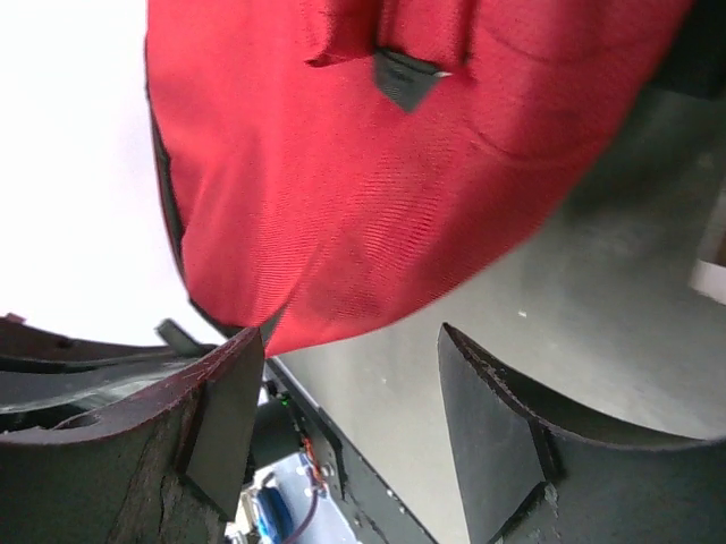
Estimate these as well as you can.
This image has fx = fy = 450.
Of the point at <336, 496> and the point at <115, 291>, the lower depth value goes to the point at <336, 496>.
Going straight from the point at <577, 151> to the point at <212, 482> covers 10.6 cm.
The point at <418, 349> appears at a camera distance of 24.0 cm.
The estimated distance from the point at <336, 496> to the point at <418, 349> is 28.5 cm.
